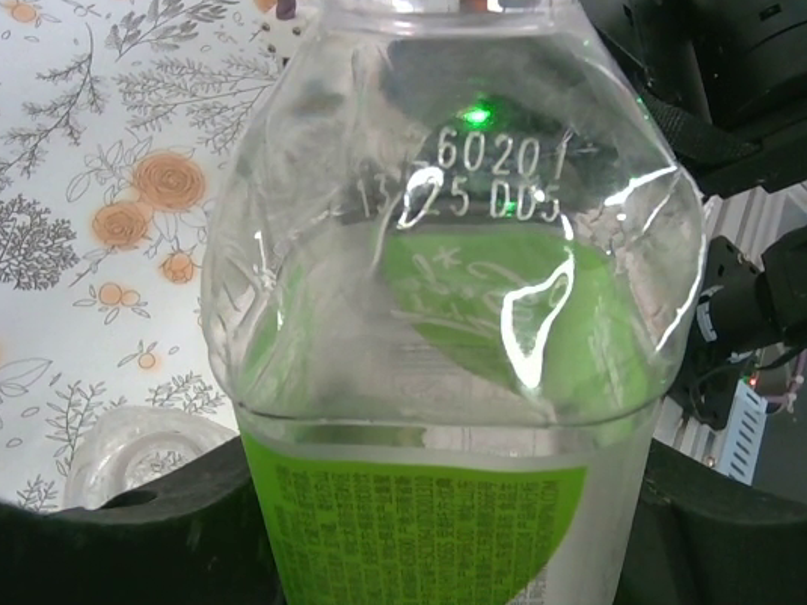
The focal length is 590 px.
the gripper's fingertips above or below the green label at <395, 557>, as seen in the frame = above
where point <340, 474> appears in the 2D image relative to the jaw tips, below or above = below
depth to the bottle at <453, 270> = 5.7cm
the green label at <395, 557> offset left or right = 0.6cm to the left
